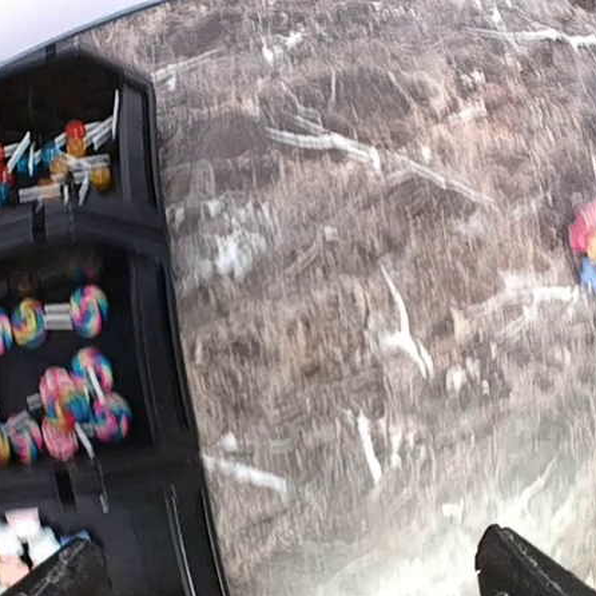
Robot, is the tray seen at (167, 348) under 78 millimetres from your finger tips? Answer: No.
